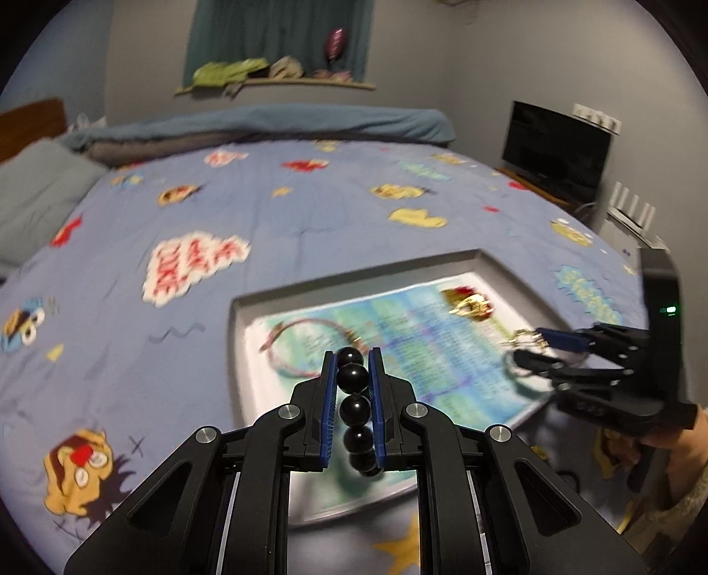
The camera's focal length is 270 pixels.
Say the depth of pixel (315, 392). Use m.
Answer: It's about 0.089 m away.
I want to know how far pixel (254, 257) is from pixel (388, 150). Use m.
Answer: Looks like 0.805 m.
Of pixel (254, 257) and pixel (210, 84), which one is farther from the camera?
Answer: Pixel (210, 84).
